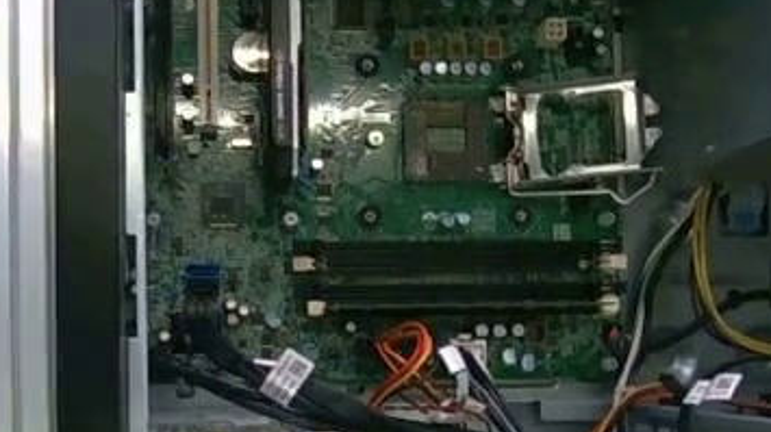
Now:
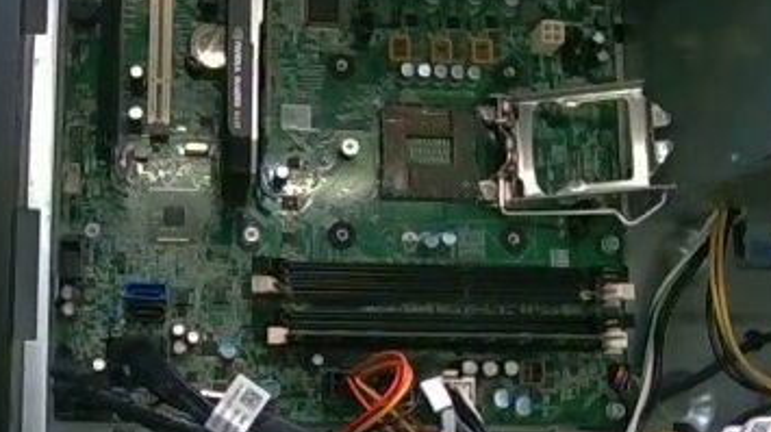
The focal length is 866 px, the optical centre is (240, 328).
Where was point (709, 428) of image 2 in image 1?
[690, 378]
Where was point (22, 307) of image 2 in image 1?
[126, 312]
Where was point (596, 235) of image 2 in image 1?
[594, 211]
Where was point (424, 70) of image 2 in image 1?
[441, 67]
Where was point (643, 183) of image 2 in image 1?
[635, 166]
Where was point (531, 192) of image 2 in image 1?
[536, 175]
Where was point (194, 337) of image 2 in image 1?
[244, 310]
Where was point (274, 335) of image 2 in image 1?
[314, 308]
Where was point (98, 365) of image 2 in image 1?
[164, 337]
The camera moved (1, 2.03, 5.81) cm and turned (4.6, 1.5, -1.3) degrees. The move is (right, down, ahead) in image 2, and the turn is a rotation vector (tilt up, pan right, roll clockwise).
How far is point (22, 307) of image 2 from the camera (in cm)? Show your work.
Match in image 1: (126, 312)
Lens distortion: small
Without the rotation = (126, 312) rotated by (-4.6, -1.5, 1.3) degrees = (102, 379)
Shift in x = 102 - 22 = 80 px
Pixels from centre = 102 - 240 = -138 px
Depth = (focal length × move right - pixels from centre × move ahead) / shift = (866 × 1 - (-138) × 5.81) / 80 = (866 - (-801.78)) / 80 = 1667.78 / 80 = 20.8 cm
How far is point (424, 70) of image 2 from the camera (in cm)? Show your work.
Match in image 1: (441, 67)
Lens distortion: small
Without the rotation = (441, 67) rotated by (-4.6, -1.5, 1.3) degrees = (418, 147)
Shift in y = 147 - 70 = 77 px
Pixels from centre = 147 - 328 = -181 px
Depth = (focal length × move down - pixels from centre × move ahead) / shift = (866 × 2.03 - (-181) × 5.81) / 77 = (1757.98 - (-1051.61)) / 77 = 2809.59 / 77 = 36.5 cm
